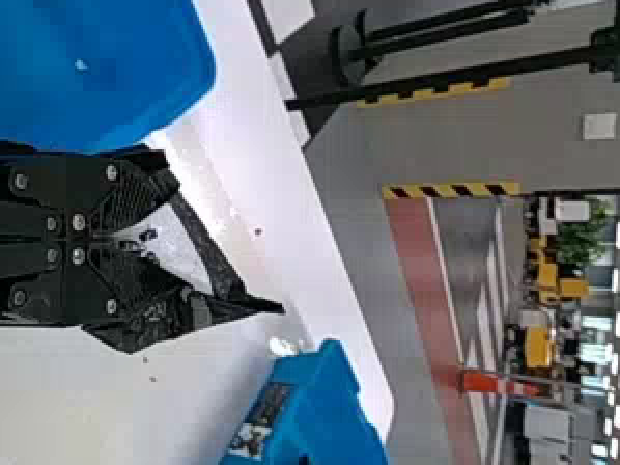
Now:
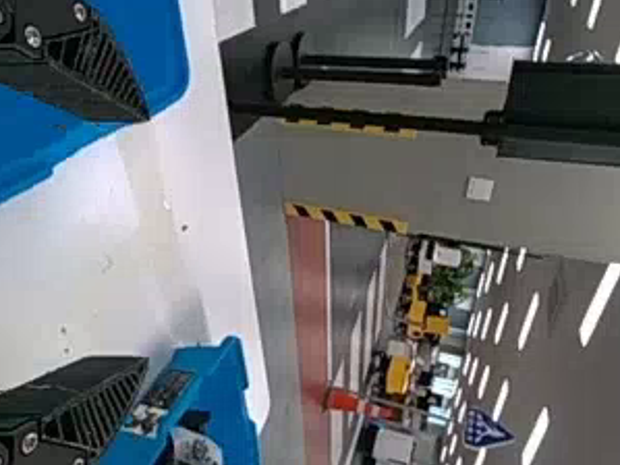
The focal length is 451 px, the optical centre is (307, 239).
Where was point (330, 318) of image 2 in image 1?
[451, 298]
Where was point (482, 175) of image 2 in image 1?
[598, 110]
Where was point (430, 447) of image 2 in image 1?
[590, 421]
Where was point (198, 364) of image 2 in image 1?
[299, 374]
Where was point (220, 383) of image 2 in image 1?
[327, 391]
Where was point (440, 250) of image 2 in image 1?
[563, 205]
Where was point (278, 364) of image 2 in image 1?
[403, 352]
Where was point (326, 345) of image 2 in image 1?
[451, 326]
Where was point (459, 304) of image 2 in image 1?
[596, 260]
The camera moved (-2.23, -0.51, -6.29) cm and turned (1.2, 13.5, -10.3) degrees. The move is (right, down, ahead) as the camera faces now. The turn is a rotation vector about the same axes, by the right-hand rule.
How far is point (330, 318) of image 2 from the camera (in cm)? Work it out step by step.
In image 1: (451, 298)
Lens distortion: small
Without the rotation = (451, 298) rotated by (-1.2, -13.5, 10.3) degrees = (328, 319)
Parallax in x = 328 - 330 = -2 px, too small to triangulate
Depth by eye: about 467.3 cm
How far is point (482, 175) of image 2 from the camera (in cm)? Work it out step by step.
In image 1: (598, 110)
Lens distortion: small
Without the rotation = (598, 110) rotated by (-1.2, -13.5, 10.3) degrees = (479, 173)
Parallax in x = 479 - 482 = -3 px, too small to triangulate
Depth by eye: about 238.0 cm
